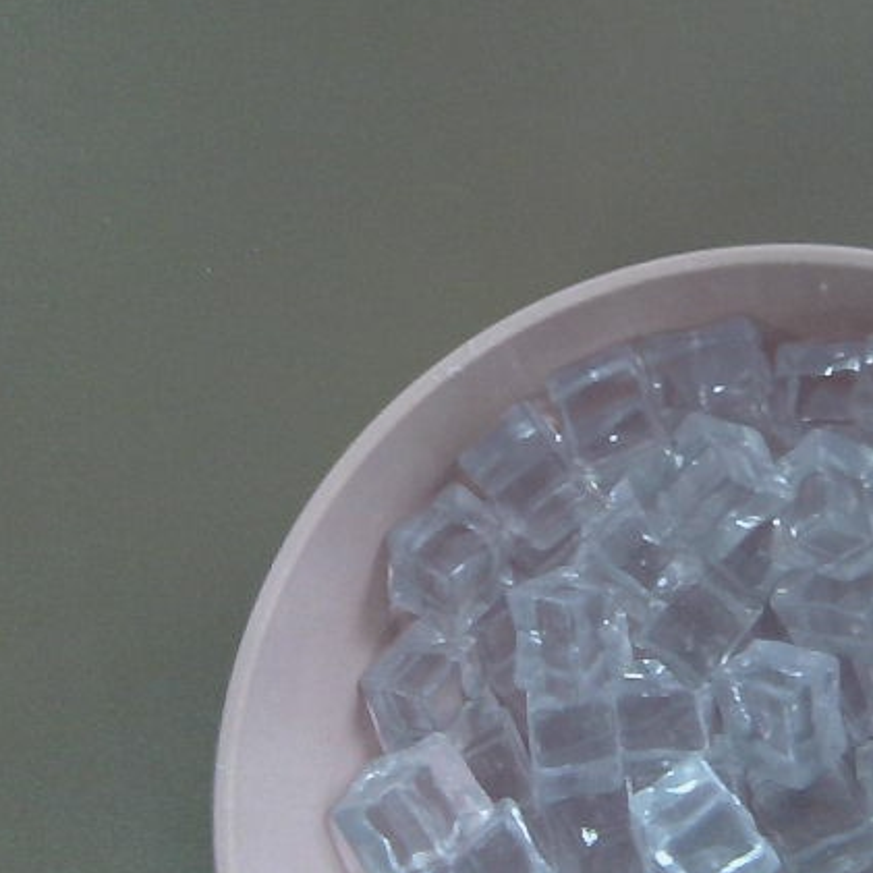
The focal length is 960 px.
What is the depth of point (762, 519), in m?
0.205
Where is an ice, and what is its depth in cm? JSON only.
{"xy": [778, 697], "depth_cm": 21.1}
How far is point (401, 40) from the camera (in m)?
0.273
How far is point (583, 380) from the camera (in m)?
0.208
